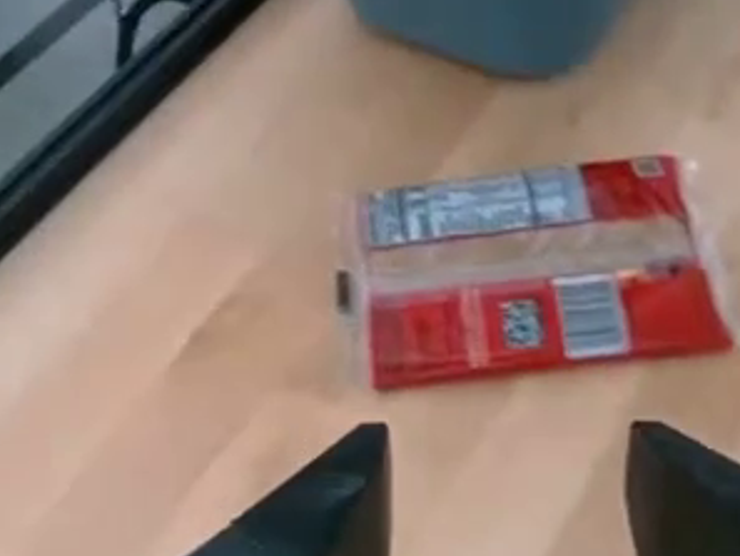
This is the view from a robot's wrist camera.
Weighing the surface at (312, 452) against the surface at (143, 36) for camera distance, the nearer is the surface at (312, 452).
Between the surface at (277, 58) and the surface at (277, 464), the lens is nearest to the surface at (277, 464).
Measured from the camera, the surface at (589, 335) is 34 centimetres away.
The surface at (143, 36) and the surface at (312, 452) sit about 132 centimetres from each other.
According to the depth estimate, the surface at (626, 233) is 37 centimetres from the camera.
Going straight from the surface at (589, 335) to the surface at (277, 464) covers 15 centimetres.
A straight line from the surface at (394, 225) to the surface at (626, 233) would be 11 centimetres long.
